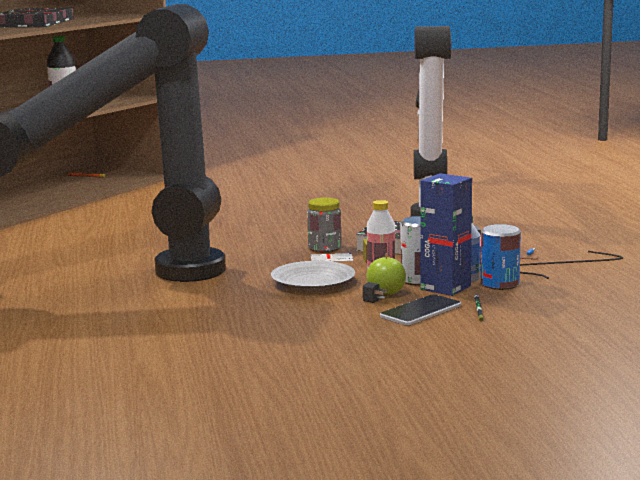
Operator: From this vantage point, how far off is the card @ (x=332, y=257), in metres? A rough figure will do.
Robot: 2.4 m
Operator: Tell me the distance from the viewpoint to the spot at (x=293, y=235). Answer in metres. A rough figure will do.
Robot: 2.6 m
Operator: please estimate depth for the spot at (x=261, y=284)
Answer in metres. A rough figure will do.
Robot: 2.3 m
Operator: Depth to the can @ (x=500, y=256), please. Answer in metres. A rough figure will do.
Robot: 2.2 m
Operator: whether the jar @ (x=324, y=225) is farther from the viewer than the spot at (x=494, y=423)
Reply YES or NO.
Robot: YES
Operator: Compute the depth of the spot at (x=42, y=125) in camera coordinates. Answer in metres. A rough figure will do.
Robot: 2.1 m
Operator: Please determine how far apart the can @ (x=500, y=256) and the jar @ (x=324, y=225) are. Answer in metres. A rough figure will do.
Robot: 0.4 m
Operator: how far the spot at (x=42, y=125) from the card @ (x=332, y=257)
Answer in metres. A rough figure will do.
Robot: 0.7 m
